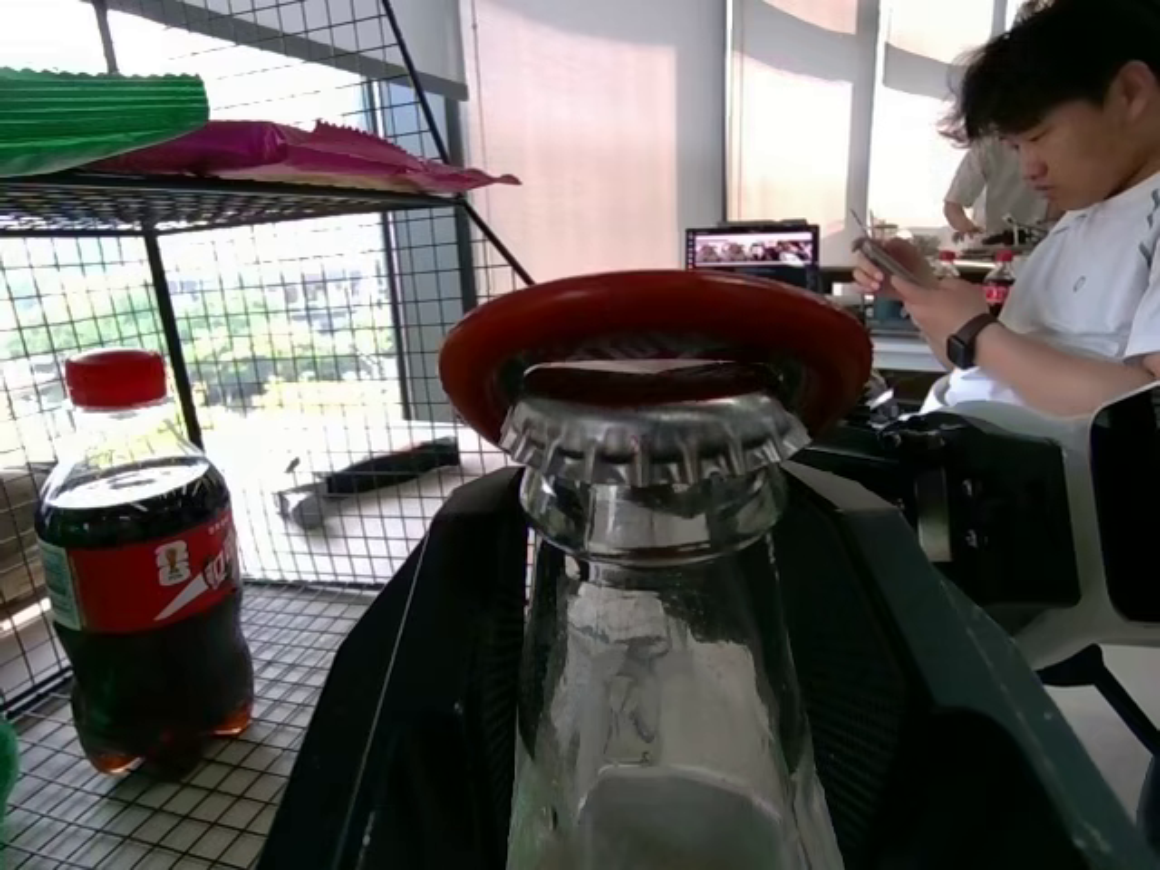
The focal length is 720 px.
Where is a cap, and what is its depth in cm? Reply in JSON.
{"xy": [111, 379], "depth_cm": 23.7}
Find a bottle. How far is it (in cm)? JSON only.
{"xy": [135, 524], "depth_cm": 24.0}
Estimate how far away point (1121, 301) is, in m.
0.869
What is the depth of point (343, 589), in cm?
39.4
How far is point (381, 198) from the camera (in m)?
0.263
